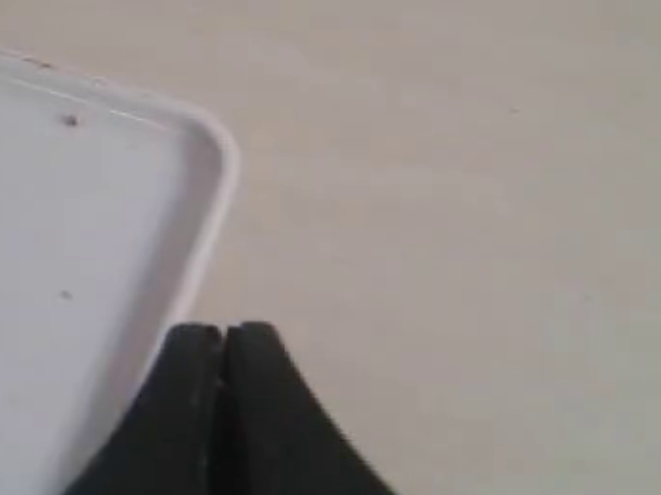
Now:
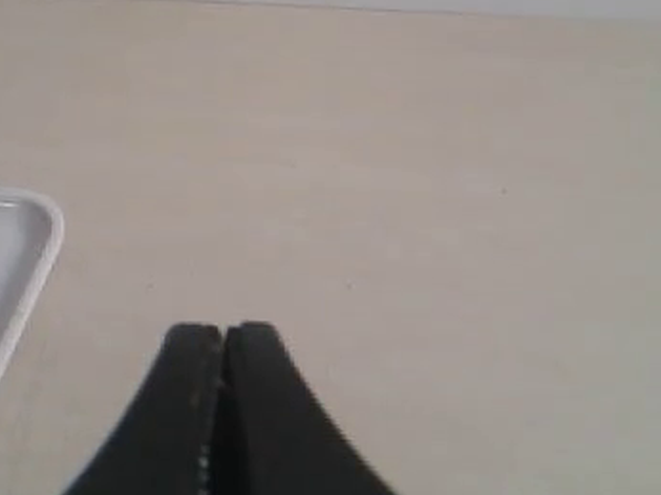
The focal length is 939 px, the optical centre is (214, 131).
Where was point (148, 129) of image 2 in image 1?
[329, 30]
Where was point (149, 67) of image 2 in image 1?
out of view
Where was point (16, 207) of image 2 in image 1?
[172, 124]
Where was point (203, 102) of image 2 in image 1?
[397, 0]
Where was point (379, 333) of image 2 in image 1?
[630, 378]
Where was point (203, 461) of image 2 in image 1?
on the gripper
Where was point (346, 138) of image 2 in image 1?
[579, 82]
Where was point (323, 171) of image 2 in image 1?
[552, 126]
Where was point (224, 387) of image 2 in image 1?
on the gripper
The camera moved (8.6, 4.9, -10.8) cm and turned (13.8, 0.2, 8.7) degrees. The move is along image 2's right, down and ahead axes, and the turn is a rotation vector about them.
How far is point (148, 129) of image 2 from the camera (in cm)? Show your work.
Same point in image 1: (329, 30)
Lens distortion: small
With the camera's turn undone = (329, 30) rotated by (-13.8, -0.2, -8.7) degrees = (326, 240)
Shift in x = 326 - 148 = 178 px
Pixels from centre = 326 - 214 = 112 px
Depth = (focal length × move right - pixels from centre × move ahead) / shift = (939 × 8.6 - 112 × (-10.8)) / 178 = (8075.4 - (-1209.6)) / 178 = 9285 / 178 = 52.2 cm
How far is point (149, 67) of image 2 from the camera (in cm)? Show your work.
Same point in image 1: out of view, so can't triangulate
Estimated depth ≈ 57.0 cm
